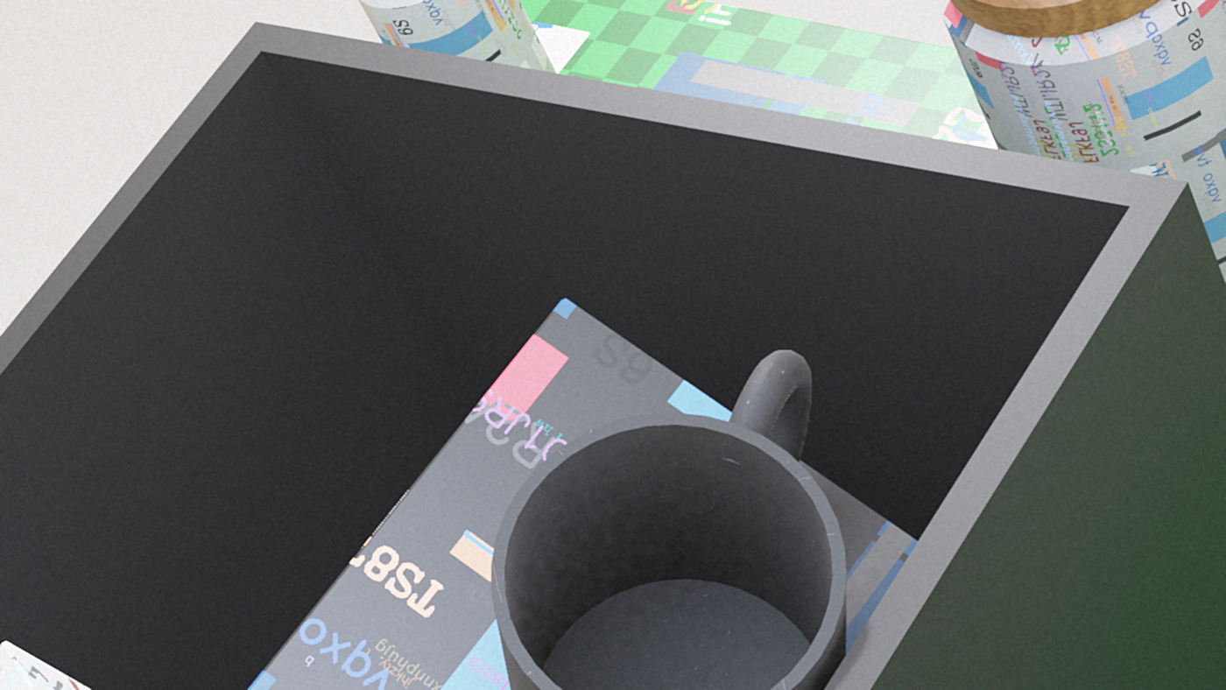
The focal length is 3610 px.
1. Determine whether the mug near (677, 553) is located at a distance greater than 2000 mm from the camera. True or false?
False
2. Does the gap between the lens and point (142, 108) exceed 6000 mm? True or false?
False
3. Range to point (189, 244)? No need to be exact.
996 mm
